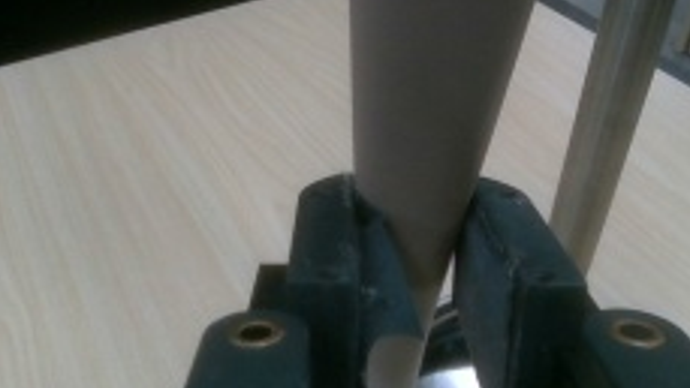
Need depth of the surface at (329, 359) from the camera. Answer in a sentence. -> From the viewpoint of this photo, the surface at (329, 359) is 3.0 inches away.
how far the spatula @ (447, 16) from the surface at (607, 31)
Answer in a sentence. -> A string stretched from the spatula @ (447, 16) to the surface at (607, 31) would measure 6.0 inches.
When you look at this photo, can you tell me which of the two, the spatula @ (447, 16) or the surface at (119, 287), is positioned farther away from the camera that took it? Answer in a sentence. -> Seen from the camera, of the spatula @ (447, 16) and the surface at (119, 287) the further one is the surface at (119, 287).
